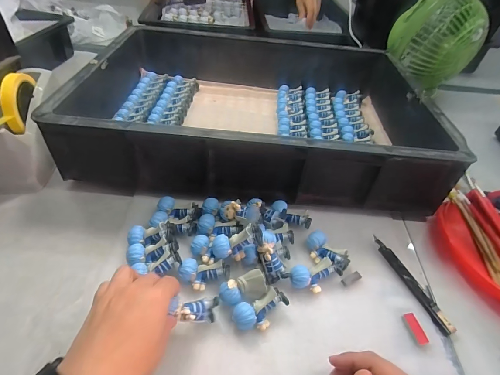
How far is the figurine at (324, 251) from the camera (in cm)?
40.4
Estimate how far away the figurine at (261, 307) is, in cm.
33.9
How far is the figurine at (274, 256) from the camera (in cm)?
37.6
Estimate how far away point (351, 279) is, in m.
0.387
